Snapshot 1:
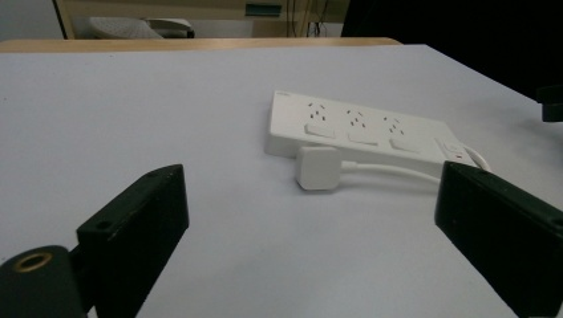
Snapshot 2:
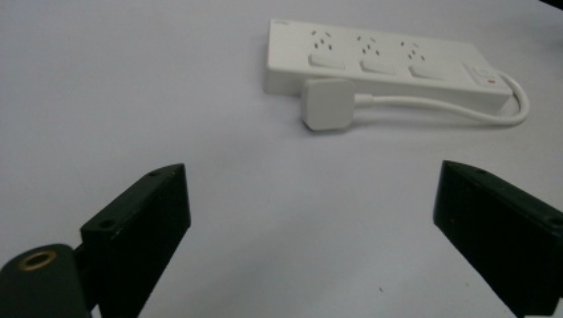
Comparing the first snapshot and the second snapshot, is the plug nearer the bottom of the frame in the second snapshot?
no
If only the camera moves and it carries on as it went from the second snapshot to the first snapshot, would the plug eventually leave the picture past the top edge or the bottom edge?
the bottom edge
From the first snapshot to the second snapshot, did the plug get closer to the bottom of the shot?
no
